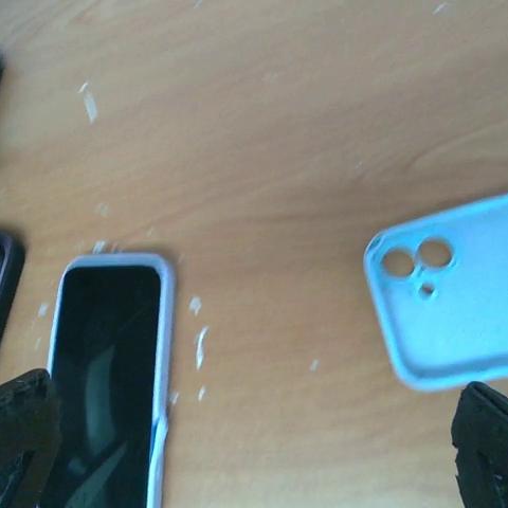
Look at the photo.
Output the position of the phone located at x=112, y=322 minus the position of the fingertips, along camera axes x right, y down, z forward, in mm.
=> (-82, 8, 142)
